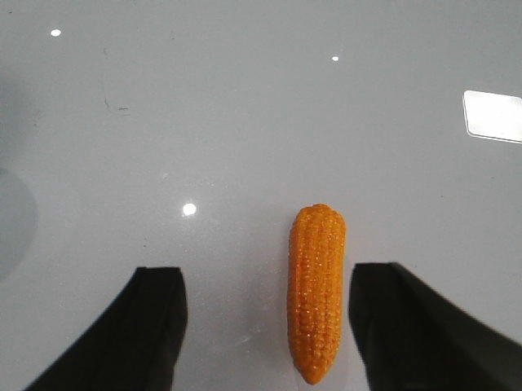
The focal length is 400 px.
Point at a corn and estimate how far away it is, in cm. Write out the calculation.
Position in the image: (318, 234)
Edges: (288, 293), (341, 295)
Apparent size = sqrt((341 - 288)^2 + (295 - 293)^2) = 53 px
Real size: about 4.0 cm
Distance = focal length * real size / apparent size = 400 * 4.0 / 53 = 30.2 cm
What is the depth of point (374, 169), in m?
0.41
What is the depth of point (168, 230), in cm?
36.4
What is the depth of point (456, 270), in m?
0.35
